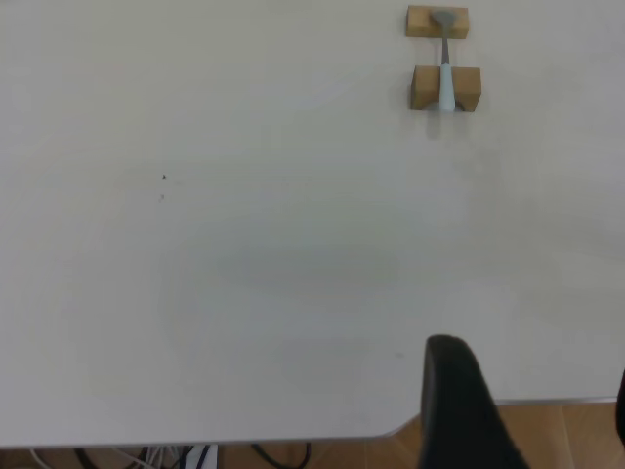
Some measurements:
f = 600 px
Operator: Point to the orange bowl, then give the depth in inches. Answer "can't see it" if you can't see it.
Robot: can't see it
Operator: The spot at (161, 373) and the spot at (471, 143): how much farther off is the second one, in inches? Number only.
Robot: 3.6
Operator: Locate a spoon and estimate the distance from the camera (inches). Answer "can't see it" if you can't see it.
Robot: (445, 78), 21.5 inches
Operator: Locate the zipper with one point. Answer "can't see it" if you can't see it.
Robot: can't see it
